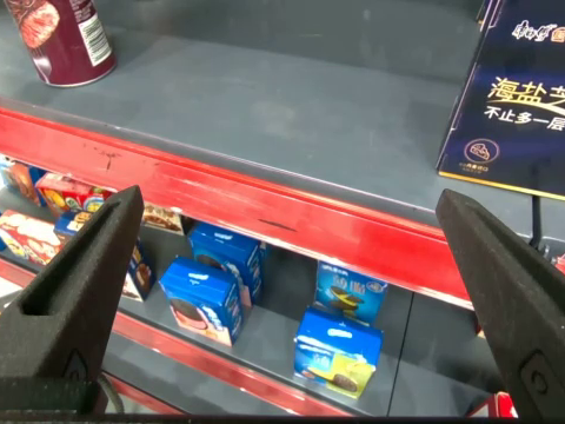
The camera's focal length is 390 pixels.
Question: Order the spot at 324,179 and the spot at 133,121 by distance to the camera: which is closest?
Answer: The closer one is the spot at 324,179.

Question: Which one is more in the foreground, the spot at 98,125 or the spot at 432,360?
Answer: The spot at 98,125 is in front.

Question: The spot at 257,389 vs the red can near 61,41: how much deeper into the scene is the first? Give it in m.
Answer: 0.294 m more distance.

